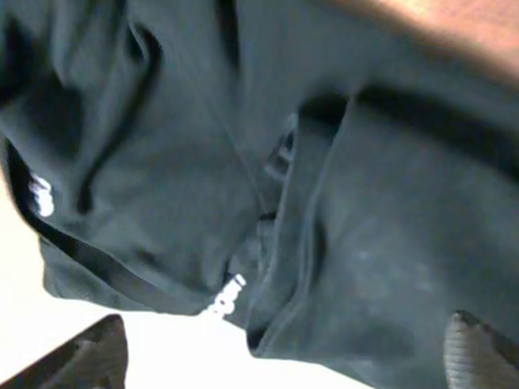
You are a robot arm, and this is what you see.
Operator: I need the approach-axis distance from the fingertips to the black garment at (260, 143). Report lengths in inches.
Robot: Approximately 4.6 in.
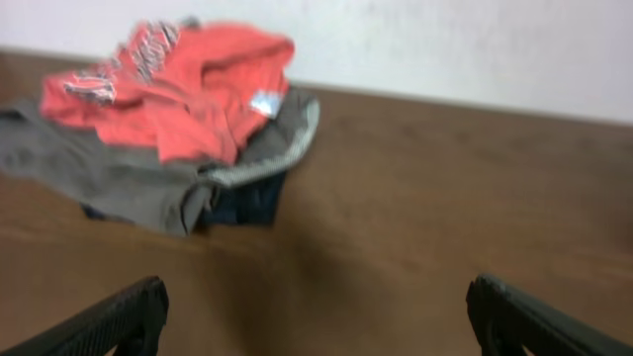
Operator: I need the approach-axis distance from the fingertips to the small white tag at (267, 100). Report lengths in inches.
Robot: Approximately 11.8 in.
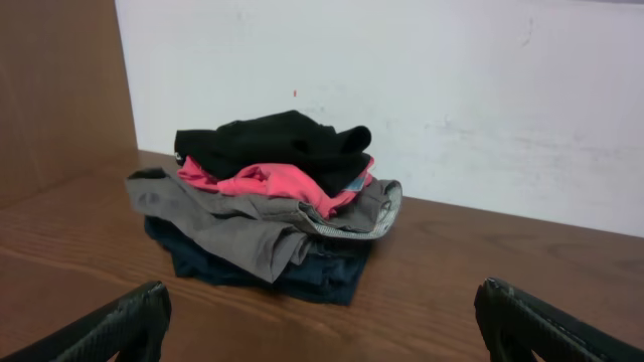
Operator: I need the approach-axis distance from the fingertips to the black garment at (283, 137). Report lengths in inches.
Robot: Approximately 10.9 in.
